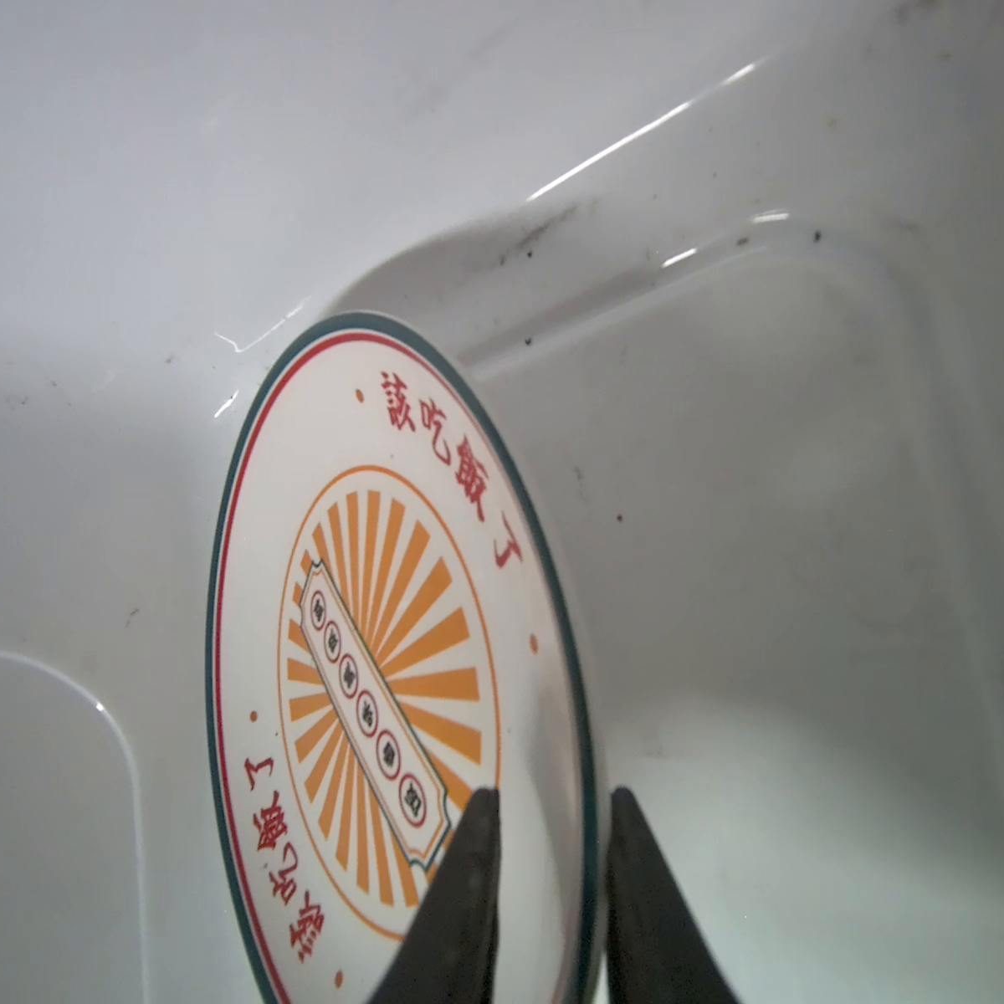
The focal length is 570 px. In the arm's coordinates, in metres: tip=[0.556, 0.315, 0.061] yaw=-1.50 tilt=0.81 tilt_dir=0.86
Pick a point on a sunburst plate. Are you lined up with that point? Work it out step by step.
Sunburst plate: at (375, 651)
Going straight down, the gripper lands at: (572, 796)
Error right in the image ≈ -0.064 m
Error up in the image ≈ 0.016 m
Image right, in the arm's axes = (cos(yaw), sin(yaw)) = (cos(-1.50), sin(-1.50)) = (0.071, -0.997)
Image up, in the arm's axes = (-sin(yaw), cos(yaw)) = (0.997, 0.071)
Move = error right × image right + error up × image up = -0.064 × (0.071, -0.997) + 0.016 × (0.997, 0.071) = (0.011, 0.065) m
Target = tip + move = (0.556, 0.315) + (0.011, 0.065) = (0.567, 0.380) m
Length of the move = √(0.011² + 0.065²) = 0.066 m
Lined up (within 0.02 m)? 0.066 ≥ 0.02, so no
